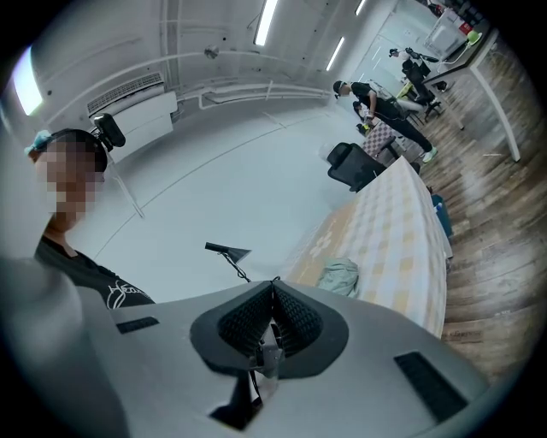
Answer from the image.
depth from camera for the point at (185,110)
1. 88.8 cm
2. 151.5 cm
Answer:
2
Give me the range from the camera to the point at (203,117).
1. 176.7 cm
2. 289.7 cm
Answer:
1
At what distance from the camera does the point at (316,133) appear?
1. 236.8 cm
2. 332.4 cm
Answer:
1
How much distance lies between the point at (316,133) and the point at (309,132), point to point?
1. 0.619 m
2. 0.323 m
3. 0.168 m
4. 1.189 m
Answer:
3
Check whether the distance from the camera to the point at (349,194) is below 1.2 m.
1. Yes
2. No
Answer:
2
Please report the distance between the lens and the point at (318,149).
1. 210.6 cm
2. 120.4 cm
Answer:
1
